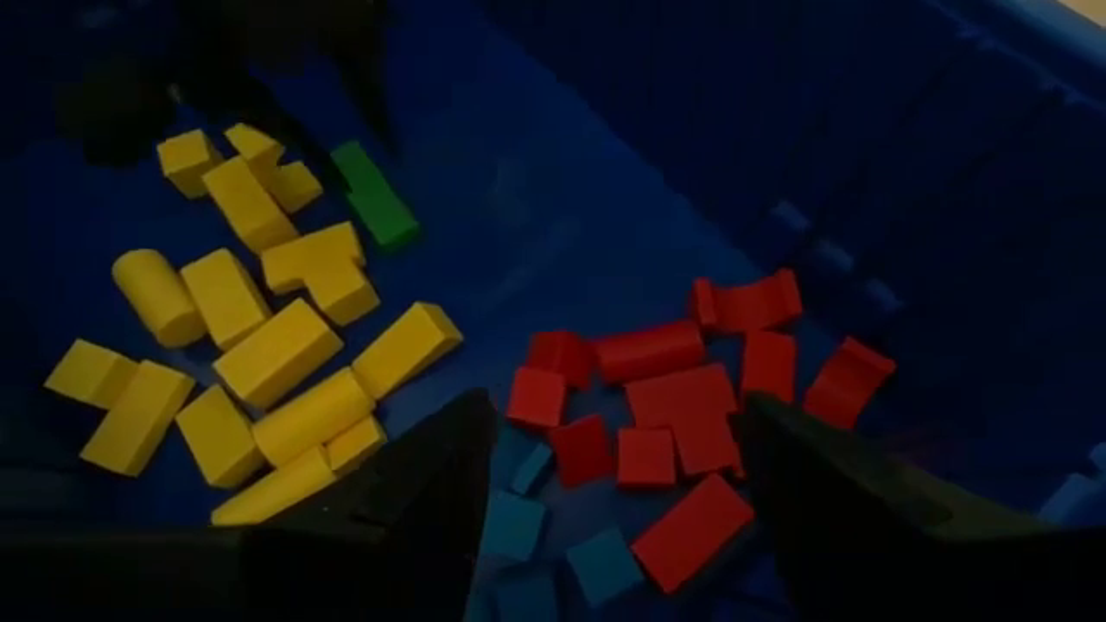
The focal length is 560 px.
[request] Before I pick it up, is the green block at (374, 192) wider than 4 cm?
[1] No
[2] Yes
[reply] 1
